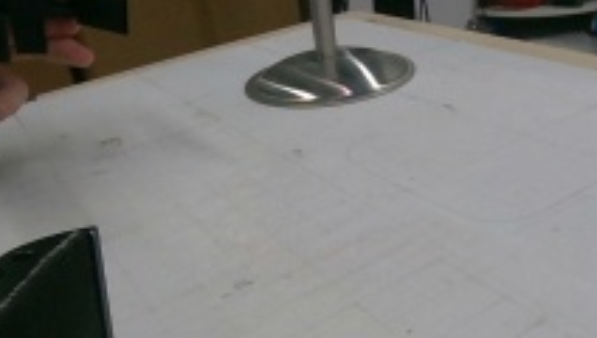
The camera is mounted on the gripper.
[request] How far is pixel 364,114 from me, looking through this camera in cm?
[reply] approx. 46 cm
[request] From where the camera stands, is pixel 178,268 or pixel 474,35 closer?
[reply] pixel 178,268
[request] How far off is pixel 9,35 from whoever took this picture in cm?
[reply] approx. 39 cm
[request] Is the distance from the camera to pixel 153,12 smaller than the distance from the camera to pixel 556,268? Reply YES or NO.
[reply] NO
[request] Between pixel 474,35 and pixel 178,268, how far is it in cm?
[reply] approx. 43 cm
